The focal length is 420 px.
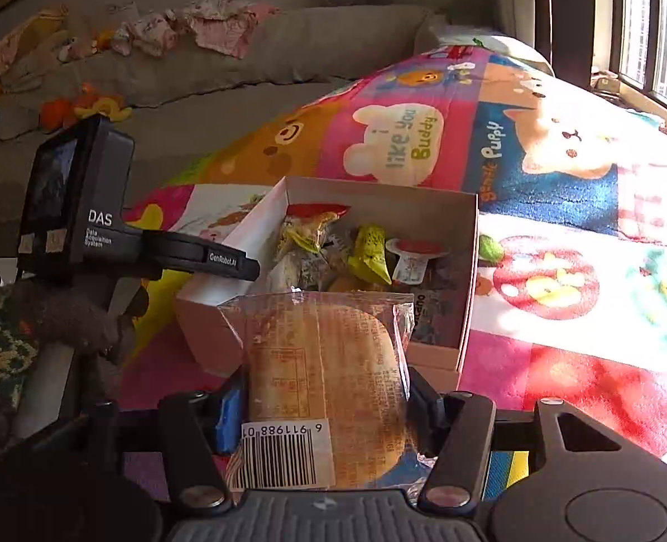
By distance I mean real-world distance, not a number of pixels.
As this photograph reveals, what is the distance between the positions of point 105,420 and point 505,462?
240mm

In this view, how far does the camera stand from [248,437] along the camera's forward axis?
9.7cm

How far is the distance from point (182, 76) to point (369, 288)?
151.1 cm

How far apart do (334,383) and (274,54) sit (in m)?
1.53

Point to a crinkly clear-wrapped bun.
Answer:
(325, 374)

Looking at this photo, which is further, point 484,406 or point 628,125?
point 628,125

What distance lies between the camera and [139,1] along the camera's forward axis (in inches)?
56.97

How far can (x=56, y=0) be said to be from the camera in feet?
4.73

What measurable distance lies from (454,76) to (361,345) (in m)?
0.64

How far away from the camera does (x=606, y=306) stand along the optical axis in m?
0.33

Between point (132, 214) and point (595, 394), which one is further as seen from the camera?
point (132, 214)

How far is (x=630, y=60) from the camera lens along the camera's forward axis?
2705 mm

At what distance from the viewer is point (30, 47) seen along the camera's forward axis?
4.689ft

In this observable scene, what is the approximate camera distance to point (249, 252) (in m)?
0.37

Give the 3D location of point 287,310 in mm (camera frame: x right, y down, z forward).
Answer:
(-14, 12, 123)

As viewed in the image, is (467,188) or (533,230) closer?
(533,230)

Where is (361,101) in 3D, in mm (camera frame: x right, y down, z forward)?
(44, -262, 609)

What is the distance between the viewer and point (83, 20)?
4.932ft
